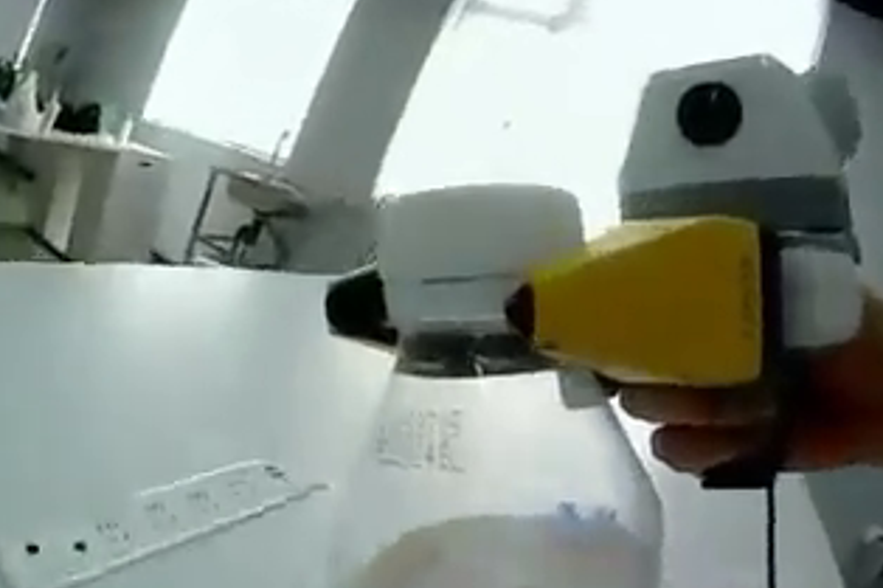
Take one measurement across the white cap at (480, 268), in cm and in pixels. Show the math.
True size ~ 2.1 cm
Opposite edges: (480, 187), (480, 327)
Apparent size = 327 - 187 = 140 px
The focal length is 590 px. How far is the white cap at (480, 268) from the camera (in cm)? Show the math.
Depth = focal length * true size / apparent size = 590 * 2.1 / 140 = 8.8 cm
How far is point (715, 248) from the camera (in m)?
0.090
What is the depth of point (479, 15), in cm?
260.2
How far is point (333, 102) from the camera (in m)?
2.881
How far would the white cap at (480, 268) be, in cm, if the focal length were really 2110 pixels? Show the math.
Depth = focal length * true size / apparent size = 2110 * 2.1 / 140 = 31.6 cm
